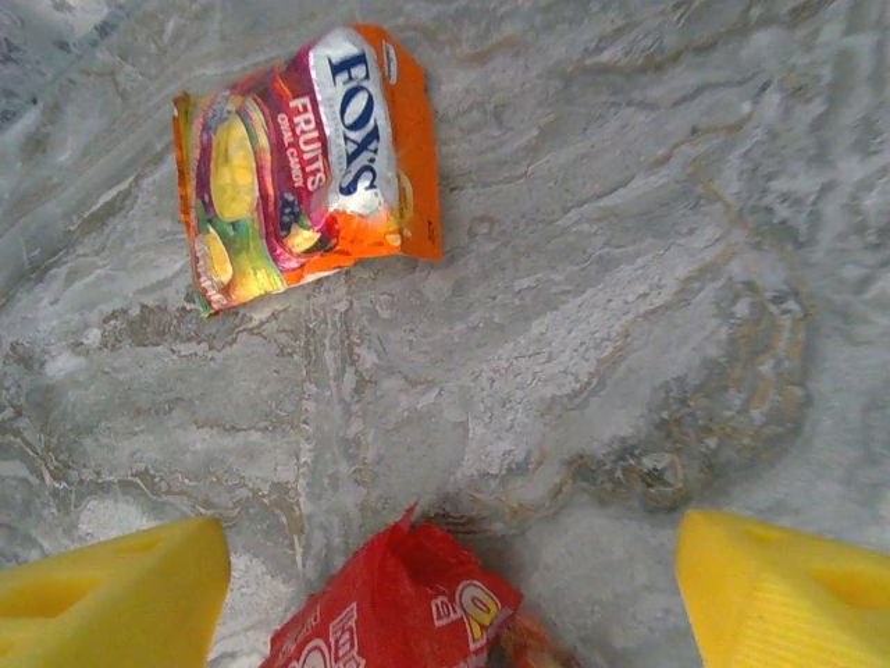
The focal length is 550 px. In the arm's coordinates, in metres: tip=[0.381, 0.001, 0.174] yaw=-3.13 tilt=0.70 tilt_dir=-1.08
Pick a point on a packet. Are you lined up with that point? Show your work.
Packet: pixel (308, 160)
Where the gripper would land, going straight down: (581, 471)
Offset right in the picture: about -0.114 m
Offset up in the picture: about 0.148 m
Picture right, in the arm's axes = (cos(yaw), sin(yaw)) = (cos(-3.13), sin(-3.13)) = (-1.000, -0.012)
Picture up, in the arm's axes = (-sin(yaw), cos(yaw)) = (0.012, -1.000)
Move = offset right * picture right + offset up * picture up = -0.114 * (-1.000, -0.012) + 0.148 * (0.012, -1.000) = (0.116, -0.147) m
Goal = tip + move = (0.381, 0.001) + (0.116, -0.147) = (0.497, -0.146) m
Length of the move = sqrt(0.116^2 + (-0.147)^2) = 0.187 m
Lined up (within 0.02 m)? 0.187 >= 0.02, so no
